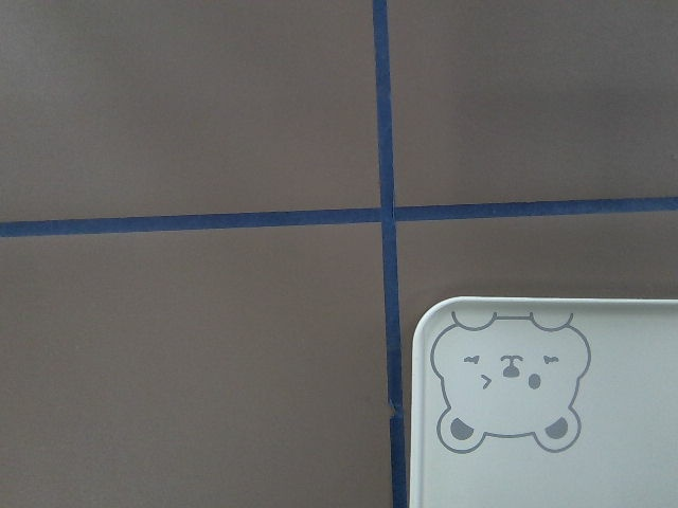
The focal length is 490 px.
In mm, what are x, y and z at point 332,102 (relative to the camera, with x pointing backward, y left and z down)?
(-338, 5, -106)

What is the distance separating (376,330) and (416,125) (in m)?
0.145

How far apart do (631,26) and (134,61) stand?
1.139 feet

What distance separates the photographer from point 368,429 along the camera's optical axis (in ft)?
1.119

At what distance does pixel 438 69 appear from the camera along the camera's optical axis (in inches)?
13.42

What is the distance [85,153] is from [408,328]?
0.250 metres

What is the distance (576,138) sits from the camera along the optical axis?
346 millimetres

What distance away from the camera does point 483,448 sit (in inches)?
13.51

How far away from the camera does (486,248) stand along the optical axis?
0.344m

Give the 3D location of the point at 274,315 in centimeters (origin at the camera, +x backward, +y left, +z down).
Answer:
(-33.8, 4.4, 4.1)

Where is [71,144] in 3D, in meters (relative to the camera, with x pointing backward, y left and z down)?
(-0.331, 0.180, -0.076)

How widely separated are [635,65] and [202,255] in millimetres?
331

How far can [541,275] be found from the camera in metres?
0.346

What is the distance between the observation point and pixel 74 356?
332 mm

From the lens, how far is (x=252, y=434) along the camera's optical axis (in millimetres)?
338

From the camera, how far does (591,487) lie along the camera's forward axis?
1.137 ft

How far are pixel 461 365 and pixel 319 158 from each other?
6.85 inches

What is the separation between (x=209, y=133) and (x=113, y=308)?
0.135 meters
